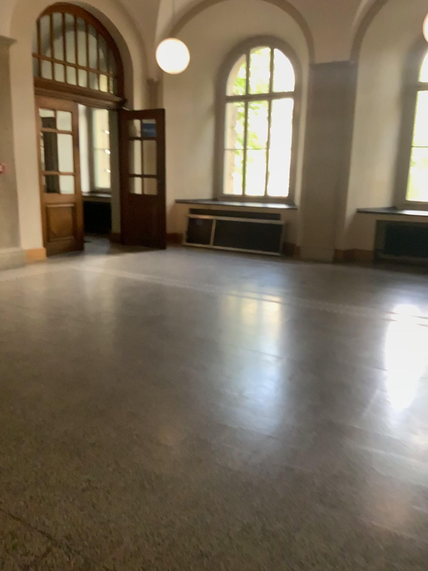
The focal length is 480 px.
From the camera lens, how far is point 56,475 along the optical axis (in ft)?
7.70

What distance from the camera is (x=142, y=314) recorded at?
4863 millimetres

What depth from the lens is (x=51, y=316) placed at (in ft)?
15.7

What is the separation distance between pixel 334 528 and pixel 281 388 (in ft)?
4.45

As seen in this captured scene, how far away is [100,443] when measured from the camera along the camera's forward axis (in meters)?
2.62

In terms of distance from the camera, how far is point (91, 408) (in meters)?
3.01

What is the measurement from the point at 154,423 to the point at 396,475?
4.44ft

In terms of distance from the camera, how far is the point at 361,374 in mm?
3611

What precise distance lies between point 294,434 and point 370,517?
2.32 ft

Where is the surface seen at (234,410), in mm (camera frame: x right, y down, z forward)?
(133, 830, 3035)

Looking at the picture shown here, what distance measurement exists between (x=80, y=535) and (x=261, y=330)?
283cm

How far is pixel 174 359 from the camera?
12.5 feet

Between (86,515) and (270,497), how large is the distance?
2.70ft

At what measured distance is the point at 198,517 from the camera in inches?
82.1

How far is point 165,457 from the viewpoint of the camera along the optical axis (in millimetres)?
2520

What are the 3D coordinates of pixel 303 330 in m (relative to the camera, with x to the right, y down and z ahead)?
(0.87, 0.49, 4.62)

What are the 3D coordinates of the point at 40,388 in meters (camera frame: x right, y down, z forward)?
(-1.19, 0.75, 3.29)
